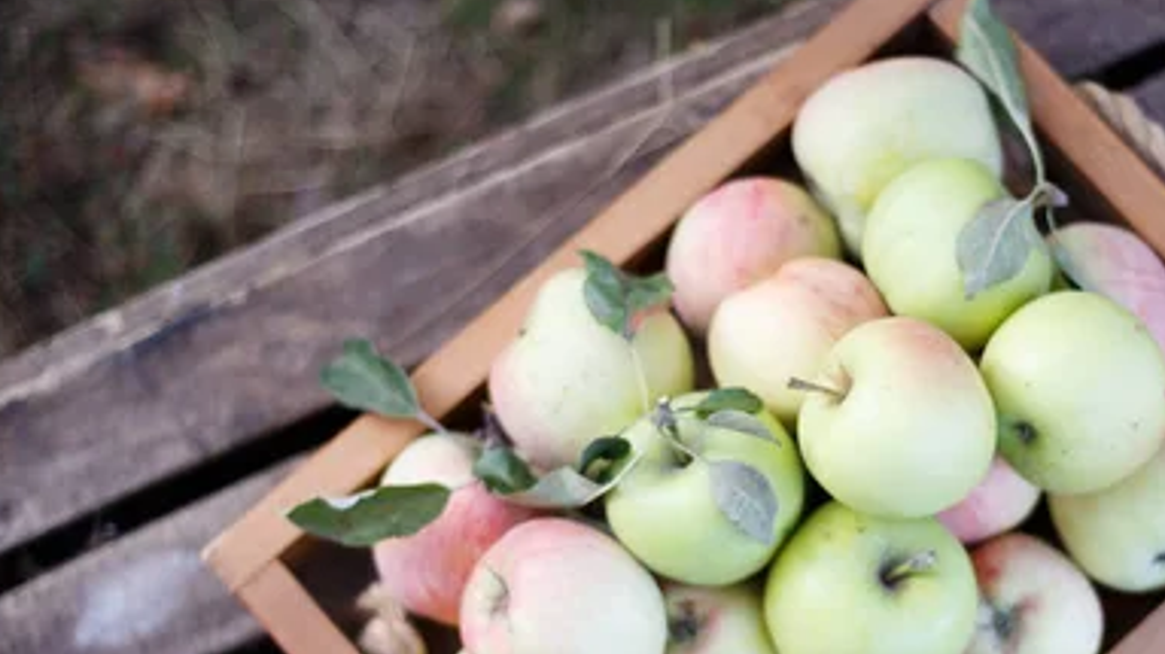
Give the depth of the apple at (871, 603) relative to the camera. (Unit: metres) 0.718
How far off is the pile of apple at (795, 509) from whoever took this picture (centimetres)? 74.4
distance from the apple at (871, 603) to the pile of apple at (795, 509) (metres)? 0.049
